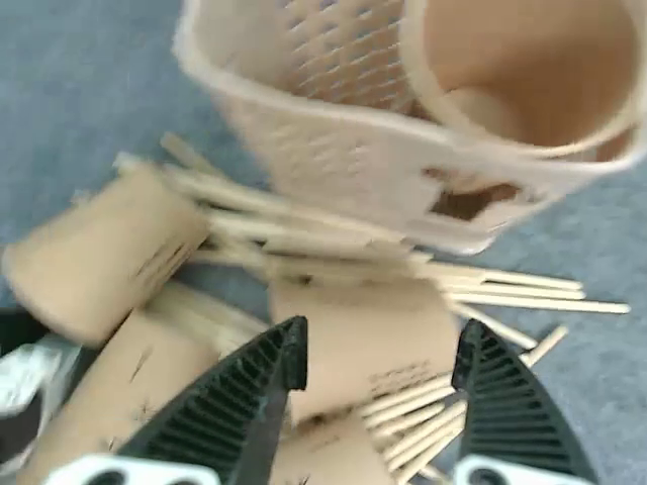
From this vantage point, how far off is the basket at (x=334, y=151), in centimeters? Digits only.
17.8
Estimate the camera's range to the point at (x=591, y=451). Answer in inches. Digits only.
10.3
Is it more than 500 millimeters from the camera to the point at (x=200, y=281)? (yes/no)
No
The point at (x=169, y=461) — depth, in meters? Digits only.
0.079
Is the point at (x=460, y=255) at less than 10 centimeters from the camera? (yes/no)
No
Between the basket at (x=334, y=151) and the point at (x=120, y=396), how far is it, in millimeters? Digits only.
155
